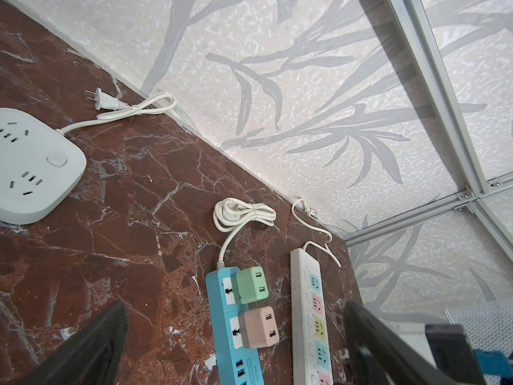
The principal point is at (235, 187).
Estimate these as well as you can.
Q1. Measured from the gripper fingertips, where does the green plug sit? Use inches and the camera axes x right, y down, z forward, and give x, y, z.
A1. [0.7, 2.7, 8.3]

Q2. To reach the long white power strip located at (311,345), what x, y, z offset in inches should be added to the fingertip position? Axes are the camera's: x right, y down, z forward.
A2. [5.3, 8.2, 11.6]

